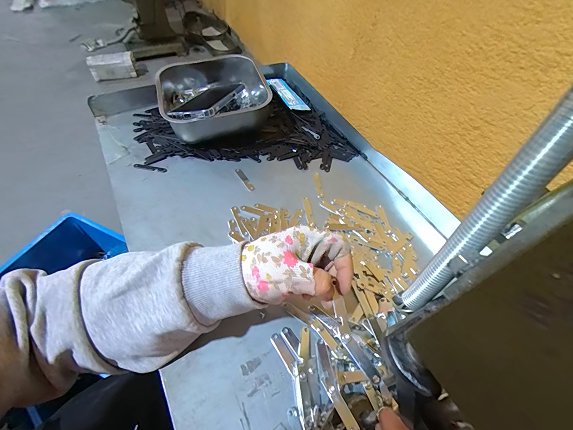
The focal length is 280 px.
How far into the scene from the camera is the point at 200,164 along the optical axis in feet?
1.513

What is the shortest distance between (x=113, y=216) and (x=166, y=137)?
4.621 ft

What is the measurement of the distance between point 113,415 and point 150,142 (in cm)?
41.3

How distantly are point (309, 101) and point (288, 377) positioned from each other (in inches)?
19.52

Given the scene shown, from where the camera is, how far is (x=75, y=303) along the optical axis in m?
0.248

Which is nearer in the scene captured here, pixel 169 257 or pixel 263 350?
pixel 169 257

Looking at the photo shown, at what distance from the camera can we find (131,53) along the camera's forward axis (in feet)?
6.617

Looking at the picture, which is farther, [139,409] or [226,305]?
[139,409]

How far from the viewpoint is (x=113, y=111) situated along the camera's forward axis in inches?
20.54

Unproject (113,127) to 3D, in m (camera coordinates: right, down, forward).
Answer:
(-0.308, -0.155, 0.503)

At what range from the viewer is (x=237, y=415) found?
0.859 feet

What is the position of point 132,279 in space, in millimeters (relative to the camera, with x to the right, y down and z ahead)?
(-134, 56, 246)

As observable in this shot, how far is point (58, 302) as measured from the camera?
24.6cm

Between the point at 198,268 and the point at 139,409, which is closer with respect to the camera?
the point at 198,268

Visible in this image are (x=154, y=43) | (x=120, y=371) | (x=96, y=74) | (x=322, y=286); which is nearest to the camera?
(x=322, y=286)

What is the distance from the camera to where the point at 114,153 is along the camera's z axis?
18.19 inches

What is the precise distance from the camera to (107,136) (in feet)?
1.597

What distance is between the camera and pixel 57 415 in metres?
0.409

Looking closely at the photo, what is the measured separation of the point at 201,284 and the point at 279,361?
0.123 metres

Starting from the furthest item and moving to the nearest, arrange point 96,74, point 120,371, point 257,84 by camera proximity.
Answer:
point 96,74 > point 257,84 > point 120,371

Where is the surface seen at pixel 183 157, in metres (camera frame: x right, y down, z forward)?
(-0.172, -0.096, 0.470)

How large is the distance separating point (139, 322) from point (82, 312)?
0.172 feet

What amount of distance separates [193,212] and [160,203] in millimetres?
52
